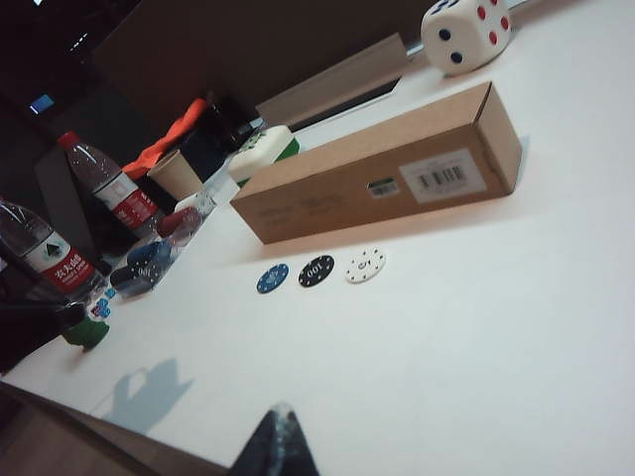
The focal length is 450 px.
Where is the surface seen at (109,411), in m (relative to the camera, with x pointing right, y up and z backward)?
(-0.209, -0.171, -0.444)

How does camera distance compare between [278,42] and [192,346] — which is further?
[278,42]

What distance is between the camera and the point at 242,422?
1.049 feet

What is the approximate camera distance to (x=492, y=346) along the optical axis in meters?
0.250

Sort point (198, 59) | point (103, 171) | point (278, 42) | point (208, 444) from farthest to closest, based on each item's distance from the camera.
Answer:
point (198, 59), point (278, 42), point (103, 171), point (208, 444)

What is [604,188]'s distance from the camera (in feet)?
0.956

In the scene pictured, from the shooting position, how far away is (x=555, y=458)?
7.50 inches

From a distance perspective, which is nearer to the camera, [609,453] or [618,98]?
[609,453]

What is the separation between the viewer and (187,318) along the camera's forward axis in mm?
502

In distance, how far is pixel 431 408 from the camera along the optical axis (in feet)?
0.796

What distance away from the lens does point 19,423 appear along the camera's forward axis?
2221mm

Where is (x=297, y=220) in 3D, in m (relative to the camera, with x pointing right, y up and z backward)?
(-0.028, 0.017, -0.477)

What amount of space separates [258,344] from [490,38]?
1.461 ft

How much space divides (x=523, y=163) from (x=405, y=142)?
0.097 m

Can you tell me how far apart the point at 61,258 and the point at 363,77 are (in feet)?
1.919

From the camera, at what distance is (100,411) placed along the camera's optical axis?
0.455 m

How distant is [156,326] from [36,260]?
312 mm

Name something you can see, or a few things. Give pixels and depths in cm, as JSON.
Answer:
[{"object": "large white die", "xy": [465, 33], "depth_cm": 53.7}, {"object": "black chip", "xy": [317, 271], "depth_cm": 41.4}, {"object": "box", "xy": [376, 169], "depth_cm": 38.0}, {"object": "paper cup", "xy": [179, 173], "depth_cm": 83.1}]
